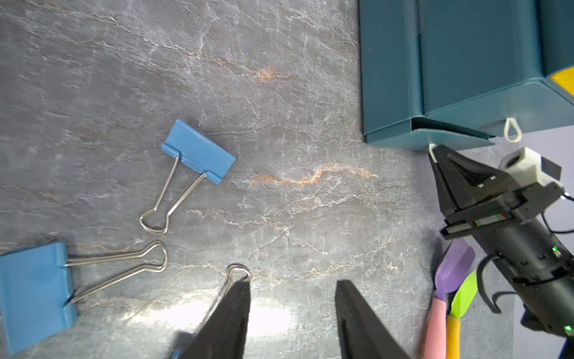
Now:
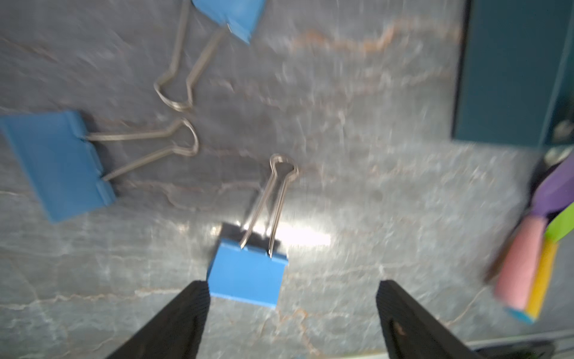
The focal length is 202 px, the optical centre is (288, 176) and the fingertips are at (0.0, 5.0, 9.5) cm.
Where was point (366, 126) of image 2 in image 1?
[305, 236]
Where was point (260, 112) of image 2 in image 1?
[223, 231]
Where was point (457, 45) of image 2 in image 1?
[364, 178]
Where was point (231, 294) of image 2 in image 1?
out of view
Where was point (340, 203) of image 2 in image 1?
[286, 303]
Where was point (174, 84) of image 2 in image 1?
[154, 214]
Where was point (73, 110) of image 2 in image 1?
[60, 241]
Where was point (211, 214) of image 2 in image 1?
[168, 325]
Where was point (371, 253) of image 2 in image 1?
[314, 347]
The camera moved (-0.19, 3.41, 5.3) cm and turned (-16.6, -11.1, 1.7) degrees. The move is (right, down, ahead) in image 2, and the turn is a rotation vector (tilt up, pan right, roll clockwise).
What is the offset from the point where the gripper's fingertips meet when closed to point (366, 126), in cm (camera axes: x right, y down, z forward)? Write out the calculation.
Match in image 1: (305, 236)
Lens distortion: small, but non-square pixels can throw off triangulation
Depth ≈ 16.4 cm
Right of the camera ≈ 6.3 cm
Down from the camera ≈ -3.9 cm
From the fingertips = (right, down, depth) - fingertips = (6.3, -3.9, 16.4) - (0.0, 5.0, 9.5) = (6.3, -8.9, 6.9) cm
If I closed now, would that point be between the fingertips? no
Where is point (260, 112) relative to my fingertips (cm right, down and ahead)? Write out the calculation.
Match in image 1: (223, 231)
Lens distortion: small, but non-square pixels can throw off triangulation
Depth ≈ 13.9 cm
Right of the camera ≈ -2.0 cm
Down from the camera ≈ -4.2 cm
From the fingertips = (right, down, depth) - fingertips = (-2.0, -4.2, 13.9) - (0.0, 5.0, 9.5) = (-2.0, -9.2, 4.4) cm
If I closed now, would that point be between the fingertips? no
